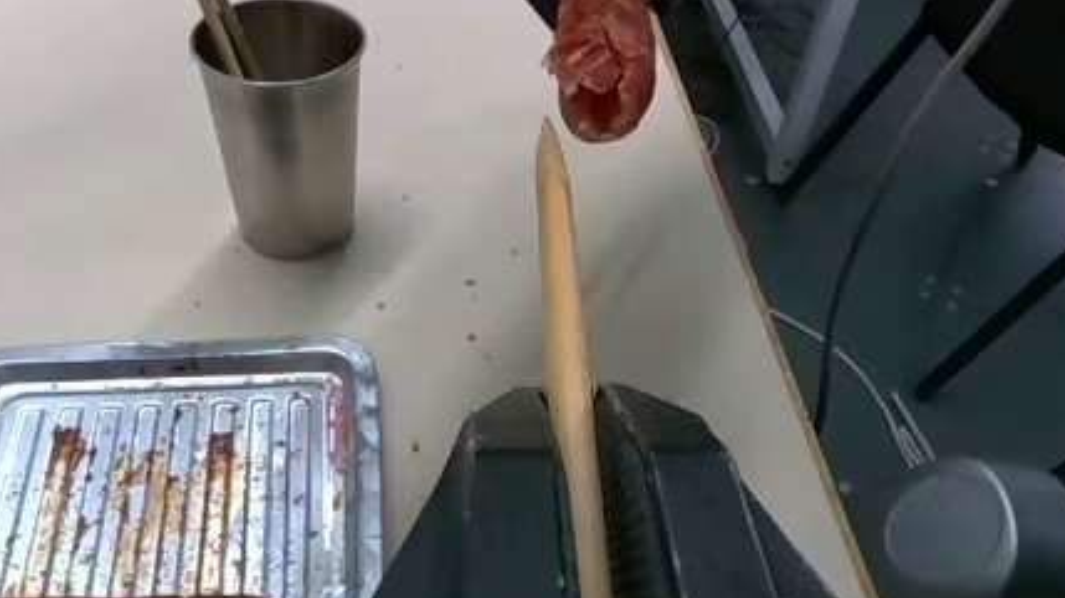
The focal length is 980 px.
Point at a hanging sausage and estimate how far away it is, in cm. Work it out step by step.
Position in the image: (602, 18)
Edges: (557, 14), (651, 14)
Apparent size = 651 − 557 = 94 px
Physical size ≈ 1.7 cm
Depth = focal length × physical size / apparent size = 980 × 1.7 / 94 = 17.7 cm
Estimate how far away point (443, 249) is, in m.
0.40
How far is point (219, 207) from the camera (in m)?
0.41
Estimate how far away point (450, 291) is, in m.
0.38
